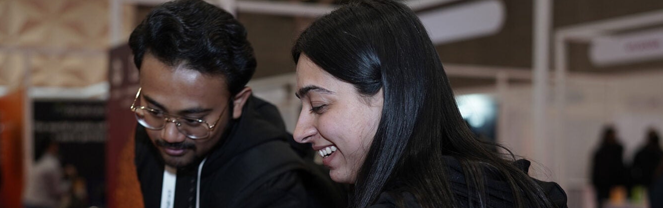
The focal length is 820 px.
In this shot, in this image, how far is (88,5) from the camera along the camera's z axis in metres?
8.32

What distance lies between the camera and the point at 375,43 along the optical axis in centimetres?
113

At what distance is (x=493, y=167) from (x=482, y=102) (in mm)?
11084

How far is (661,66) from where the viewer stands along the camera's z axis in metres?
14.0

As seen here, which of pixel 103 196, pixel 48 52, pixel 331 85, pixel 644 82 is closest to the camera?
pixel 331 85

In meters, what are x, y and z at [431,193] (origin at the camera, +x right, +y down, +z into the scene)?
(0.12, 0.11, 1.01)

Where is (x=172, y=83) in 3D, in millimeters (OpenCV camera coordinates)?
(-321, -41, 1650)

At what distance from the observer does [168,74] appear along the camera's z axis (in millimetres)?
1650

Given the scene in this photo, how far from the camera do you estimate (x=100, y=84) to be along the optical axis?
30.9ft

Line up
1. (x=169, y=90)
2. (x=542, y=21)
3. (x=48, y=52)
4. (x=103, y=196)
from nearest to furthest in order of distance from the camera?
(x=169, y=90)
(x=542, y=21)
(x=48, y=52)
(x=103, y=196)

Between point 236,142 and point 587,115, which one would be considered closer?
point 236,142

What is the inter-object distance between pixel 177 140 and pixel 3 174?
327 inches

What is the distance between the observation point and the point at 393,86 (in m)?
1.11

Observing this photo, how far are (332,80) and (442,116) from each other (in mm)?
162

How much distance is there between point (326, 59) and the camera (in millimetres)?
1150

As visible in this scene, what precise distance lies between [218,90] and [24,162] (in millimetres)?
7429

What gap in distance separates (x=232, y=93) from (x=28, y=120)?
22.9 feet

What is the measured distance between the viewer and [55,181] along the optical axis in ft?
20.6

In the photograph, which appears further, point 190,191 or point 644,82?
point 644,82

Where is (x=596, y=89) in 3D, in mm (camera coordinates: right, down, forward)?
(4132, -221, 12882)

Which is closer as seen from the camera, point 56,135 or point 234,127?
point 234,127

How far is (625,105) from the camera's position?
12.7 m

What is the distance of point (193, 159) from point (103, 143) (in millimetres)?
7348
